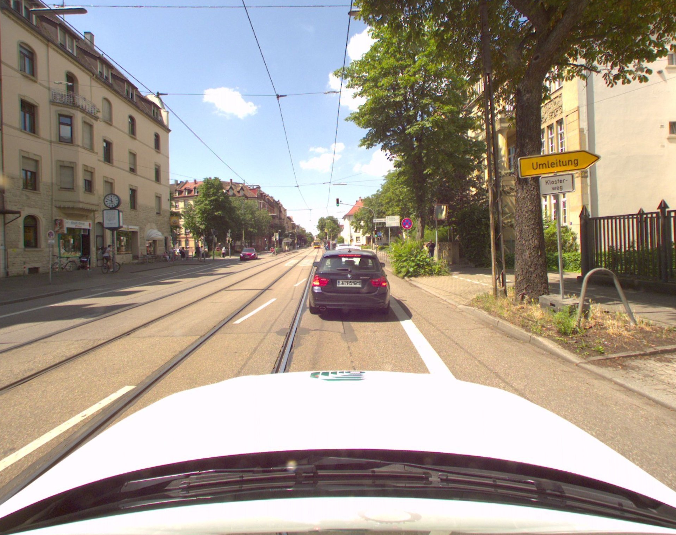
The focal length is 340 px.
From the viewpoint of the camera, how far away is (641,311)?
674 cm

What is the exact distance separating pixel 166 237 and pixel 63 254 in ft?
52.6

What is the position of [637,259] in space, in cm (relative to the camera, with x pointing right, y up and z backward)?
(817, 24, -943)

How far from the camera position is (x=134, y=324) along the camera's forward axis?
694cm

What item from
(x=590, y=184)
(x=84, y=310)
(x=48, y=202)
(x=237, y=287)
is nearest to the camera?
(x=84, y=310)

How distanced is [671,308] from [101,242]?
3314cm

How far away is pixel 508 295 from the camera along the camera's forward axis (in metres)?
7.71

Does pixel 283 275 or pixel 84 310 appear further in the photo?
pixel 283 275

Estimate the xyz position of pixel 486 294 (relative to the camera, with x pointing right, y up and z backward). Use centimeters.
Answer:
(399, -68, -935)

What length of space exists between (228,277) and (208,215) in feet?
136

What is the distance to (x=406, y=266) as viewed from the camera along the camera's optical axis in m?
15.9

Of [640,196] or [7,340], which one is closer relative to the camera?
[7,340]

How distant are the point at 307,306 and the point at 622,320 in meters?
6.18

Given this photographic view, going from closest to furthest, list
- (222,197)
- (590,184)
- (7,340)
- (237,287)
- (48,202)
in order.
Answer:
(7,340)
(237,287)
(590,184)
(48,202)
(222,197)

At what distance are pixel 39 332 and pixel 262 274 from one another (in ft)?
39.3

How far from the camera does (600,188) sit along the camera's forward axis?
1851 cm

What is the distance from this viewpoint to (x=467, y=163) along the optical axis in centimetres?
1721

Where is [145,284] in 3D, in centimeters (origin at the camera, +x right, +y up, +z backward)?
(-920, -75, -1612)

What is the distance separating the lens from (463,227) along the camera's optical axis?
18.1 meters

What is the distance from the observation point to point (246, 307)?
8601 mm

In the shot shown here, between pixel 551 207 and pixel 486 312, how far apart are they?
17.7 meters

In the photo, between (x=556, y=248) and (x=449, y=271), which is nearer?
(x=449, y=271)

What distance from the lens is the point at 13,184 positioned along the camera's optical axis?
19050 mm
